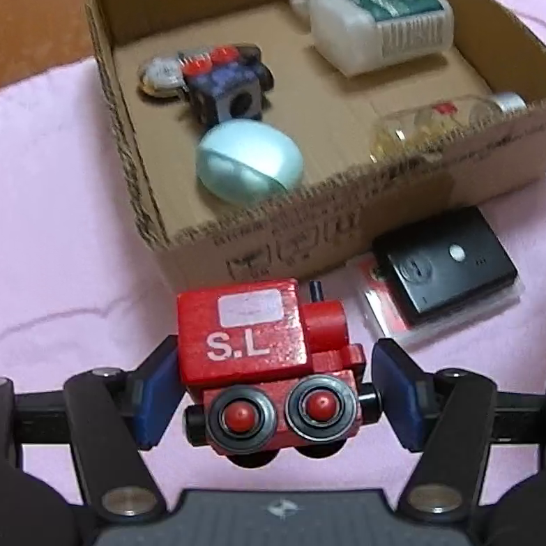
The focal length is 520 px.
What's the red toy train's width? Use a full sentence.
Width-wise, the red toy train comes in at 49 mm.

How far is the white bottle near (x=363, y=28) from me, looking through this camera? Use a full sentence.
Seen from the camera, the white bottle near (x=363, y=28) lies at a depth of 303 mm.

